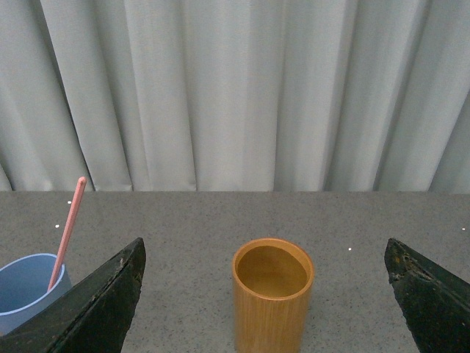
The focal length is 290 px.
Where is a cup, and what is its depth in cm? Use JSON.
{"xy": [273, 272], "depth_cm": 34.6}
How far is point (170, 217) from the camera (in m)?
0.564
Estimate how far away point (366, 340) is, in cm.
35.8
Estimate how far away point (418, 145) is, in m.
0.616
